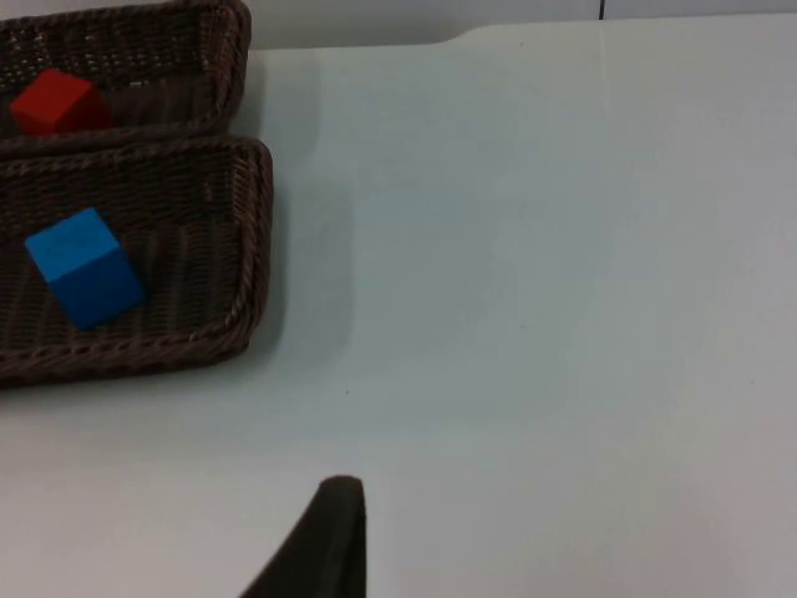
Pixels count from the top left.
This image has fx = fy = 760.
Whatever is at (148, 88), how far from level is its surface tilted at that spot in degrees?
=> around 2 deg
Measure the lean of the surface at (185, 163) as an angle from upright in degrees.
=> around 14 deg
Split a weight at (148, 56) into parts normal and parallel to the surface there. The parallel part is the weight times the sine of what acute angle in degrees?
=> around 73 deg
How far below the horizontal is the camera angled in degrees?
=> around 48 deg
